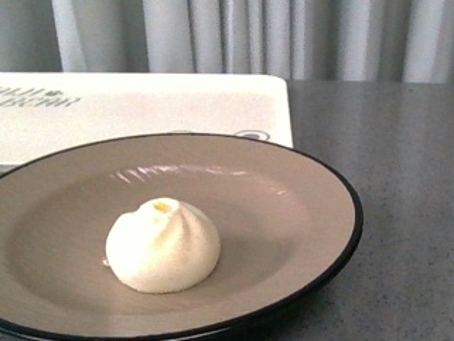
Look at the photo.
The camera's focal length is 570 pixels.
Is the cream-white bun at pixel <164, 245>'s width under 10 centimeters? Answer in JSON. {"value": true}
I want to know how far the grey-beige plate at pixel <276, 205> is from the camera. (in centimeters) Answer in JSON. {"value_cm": 35.1}
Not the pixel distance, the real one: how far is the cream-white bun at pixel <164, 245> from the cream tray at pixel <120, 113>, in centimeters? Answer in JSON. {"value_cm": 36.5}
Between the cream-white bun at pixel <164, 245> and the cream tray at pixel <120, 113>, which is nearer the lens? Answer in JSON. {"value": "cream-white bun"}
